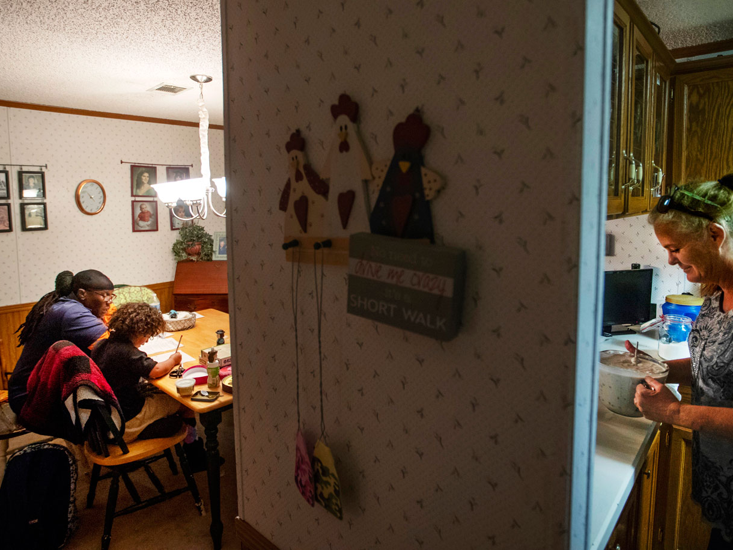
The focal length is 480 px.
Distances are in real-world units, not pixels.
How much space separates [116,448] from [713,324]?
2669 millimetres

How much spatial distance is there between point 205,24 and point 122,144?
10.6 feet

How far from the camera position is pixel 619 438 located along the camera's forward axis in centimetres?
150

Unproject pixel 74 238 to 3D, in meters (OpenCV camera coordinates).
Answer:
(-2.97, -0.37, 5.04)

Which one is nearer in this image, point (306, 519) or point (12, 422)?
point (306, 519)

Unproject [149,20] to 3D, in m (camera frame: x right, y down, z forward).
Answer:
(-1.13, -1.33, 2.56)

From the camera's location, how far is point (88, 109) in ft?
16.4

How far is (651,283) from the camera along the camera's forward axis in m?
2.71

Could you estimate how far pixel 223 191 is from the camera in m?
2.83

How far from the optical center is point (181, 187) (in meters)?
3.09

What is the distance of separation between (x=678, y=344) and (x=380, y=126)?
225 cm

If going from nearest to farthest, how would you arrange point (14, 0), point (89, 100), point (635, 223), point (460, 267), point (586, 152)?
point (586, 152) → point (460, 267) → point (14, 0) → point (635, 223) → point (89, 100)

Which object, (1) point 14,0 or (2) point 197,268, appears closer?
(1) point 14,0

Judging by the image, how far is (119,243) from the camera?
5372 mm

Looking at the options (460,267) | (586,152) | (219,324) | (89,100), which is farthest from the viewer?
(89,100)

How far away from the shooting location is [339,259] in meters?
1.05

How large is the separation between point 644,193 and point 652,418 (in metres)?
1.05

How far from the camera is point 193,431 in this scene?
3.12 metres

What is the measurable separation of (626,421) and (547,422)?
1099 millimetres

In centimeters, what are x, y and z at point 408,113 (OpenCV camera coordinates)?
(8, -31, 90)

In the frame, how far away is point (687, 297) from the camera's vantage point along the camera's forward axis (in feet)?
8.57

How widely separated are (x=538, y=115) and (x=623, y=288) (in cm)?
225

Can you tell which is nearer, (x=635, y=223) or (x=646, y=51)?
(x=646, y=51)
